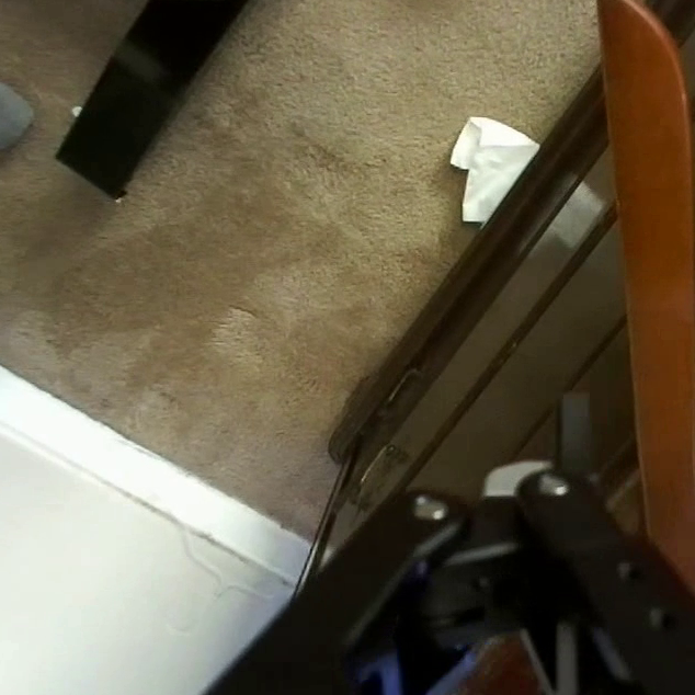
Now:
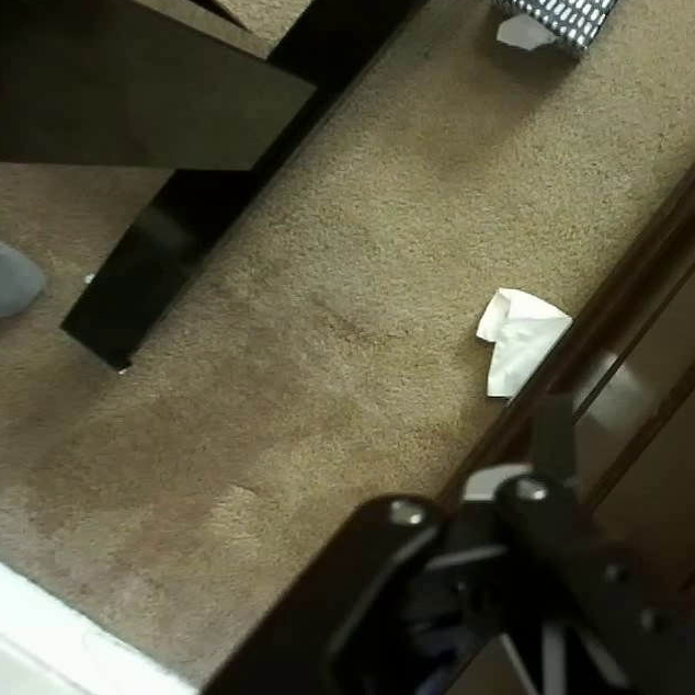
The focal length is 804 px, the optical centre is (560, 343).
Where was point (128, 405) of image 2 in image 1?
[127, 233]
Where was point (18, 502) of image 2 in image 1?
[34, 326]
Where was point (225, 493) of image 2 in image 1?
[225, 315]
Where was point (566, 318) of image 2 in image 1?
[534, 145]
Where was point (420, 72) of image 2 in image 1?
out of view
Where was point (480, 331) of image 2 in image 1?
[454, 159]
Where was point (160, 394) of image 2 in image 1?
[155, 223]
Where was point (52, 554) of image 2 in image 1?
[71, 372]
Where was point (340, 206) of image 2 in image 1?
[312, 35]
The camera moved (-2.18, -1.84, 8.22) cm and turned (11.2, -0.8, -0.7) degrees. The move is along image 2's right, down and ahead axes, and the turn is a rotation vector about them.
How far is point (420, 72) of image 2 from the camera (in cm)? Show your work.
Same point in image 1: out of view, so can't triangulate
Estimated depth ≈ 92.7 cm
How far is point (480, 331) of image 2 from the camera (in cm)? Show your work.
Same point in image 1: (454, 159)
Lens distortion: small
With the camera's turn undone = (454, 159) rotated by (-11.2, 0.8, 0.7) degrees = (469, 318)
Parallax in y = 318 − 331 = -13 px
Pixels from centre = 318 − 343 = -25 px
Depth = (focal length × move down − pixels from centre × move ahead) / parallax = (804 × (-1.84) − (-25) × 8.22) / (-13) = (-1479.36 − (-205.5)) / (-13) = -1273.86 / (-13) = 98.0 cm
